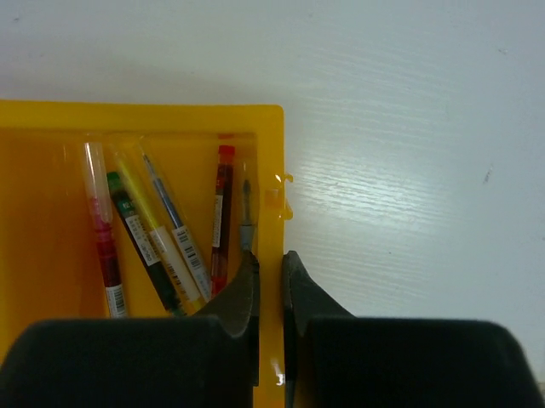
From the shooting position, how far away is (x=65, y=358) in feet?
0.105

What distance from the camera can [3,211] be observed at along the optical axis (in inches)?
5.32

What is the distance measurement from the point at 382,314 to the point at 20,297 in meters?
0.196

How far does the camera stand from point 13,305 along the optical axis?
0.461 feet

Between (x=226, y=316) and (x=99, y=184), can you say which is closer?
(x=226, y=316)

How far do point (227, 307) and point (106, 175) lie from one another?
136 millimetres

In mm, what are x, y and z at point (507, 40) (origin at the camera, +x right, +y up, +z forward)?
(137, 98, 196)

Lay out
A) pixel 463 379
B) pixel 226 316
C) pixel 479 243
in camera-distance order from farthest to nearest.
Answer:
pixel 479 243
pixel 226 316
pixel 463 379

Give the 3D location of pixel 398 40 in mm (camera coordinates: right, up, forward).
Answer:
(72, 97, 194)

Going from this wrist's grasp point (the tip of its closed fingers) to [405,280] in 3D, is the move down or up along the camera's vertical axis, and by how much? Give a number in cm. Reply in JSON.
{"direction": "down", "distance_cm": 2.4}

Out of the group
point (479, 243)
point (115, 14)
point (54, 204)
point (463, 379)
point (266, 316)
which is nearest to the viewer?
point (463, 379)

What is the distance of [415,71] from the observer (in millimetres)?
197

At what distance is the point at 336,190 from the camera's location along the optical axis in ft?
0.672

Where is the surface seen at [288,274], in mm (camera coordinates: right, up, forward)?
(4, -23, 110)

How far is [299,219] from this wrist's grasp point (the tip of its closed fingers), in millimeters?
62

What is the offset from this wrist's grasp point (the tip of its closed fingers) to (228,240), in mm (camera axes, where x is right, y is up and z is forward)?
(-25, 3, 43)

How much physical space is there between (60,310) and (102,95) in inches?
4.77

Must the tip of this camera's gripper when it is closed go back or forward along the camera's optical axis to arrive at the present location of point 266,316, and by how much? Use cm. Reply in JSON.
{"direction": "back", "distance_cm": 2.4}

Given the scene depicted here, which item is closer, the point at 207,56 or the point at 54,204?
the point at 54,204

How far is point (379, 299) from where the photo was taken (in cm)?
21.5

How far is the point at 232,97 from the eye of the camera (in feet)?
0.644

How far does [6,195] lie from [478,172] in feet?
0.809

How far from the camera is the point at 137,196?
186 millimetres

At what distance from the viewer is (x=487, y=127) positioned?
0.202 metres

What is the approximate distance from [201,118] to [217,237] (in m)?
0.079

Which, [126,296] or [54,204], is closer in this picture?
[54,204]

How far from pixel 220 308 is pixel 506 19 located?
0.229m
